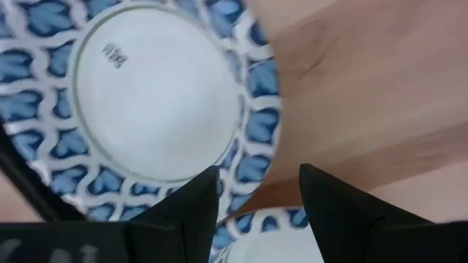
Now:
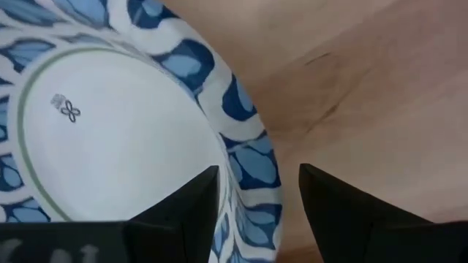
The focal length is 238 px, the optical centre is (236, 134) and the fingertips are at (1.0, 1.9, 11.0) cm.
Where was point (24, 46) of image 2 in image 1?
[100, 0]
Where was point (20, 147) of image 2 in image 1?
[72, 85]
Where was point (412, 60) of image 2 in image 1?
[373, 28]
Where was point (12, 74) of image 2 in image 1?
[83, 21]
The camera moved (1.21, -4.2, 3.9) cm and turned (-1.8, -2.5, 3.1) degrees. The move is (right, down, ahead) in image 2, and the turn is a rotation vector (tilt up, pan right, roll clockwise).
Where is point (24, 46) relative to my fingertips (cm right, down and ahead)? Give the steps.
In image 1: (100, 0)
Lens distortion: small
Without the rotation = (100, 0) rotated by (1.8, 2.5, -3.1) degrees = (104, 1)
Disparity in x = 104 − 24 = 80 px
Pixels from centre = 104 − 236 = -132 px
Depth = (focal length × move right − pixels from centre × move ahead) ÷ disparity = (238 × 1.21 − (-132) × 3.9) ÷ 80 = (287.98 − (-514.8)) ÷ 80 = 802.78 ÷ 80 = 10.0 cm
Right of the camera = (x − centre x) × depth ÷ focal length = (24 − 236) × 10.0 ÷ 238 = -8.9 cm
Down from the camera = (y − centre y) × depth ÷ focal length = (46 − 134) × 10.0 ÷ 238 = -3.7 cm
From the fingertips = (right, down, depth) − fingertips = (-8.9, -3.7, 10.0) − (1.0, 1.9, 11.0) = (-9.9, -5.6, -1.0) cm
Is that point where the fingertips would close? no
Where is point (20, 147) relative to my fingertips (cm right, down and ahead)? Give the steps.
In image 1: (72, 85)
Lens distortion: small
Without the rotation = (72, 85) rotated by (1.8, 2.5, -3.1) degrees = (83, 87)
Disparity in x = 83 − 20 = 63 px
Pixels from centre = 83 − 236 = -153 px
Depth = (focal length × move right − pixels from centre × move ahead) ÷ disparity = (238 × 1.21 − (-153) × 3.9) ÷ 63 = (287.98 − (-596.7)) ÷ 63 = 884.68 ÷ 63 = 14.0 cm
Right of the camera ≈ -12.9 cm
Down from the camera ≈ 0.8 cm
From the fingertips = (right, down, depth) − fingertips = (-12.9, 0.8, 14.0) − (1.0, 1.9, 11.0) = (-13.9, -1.1, 3.0) cm
Is that point where the fingertips would close? no
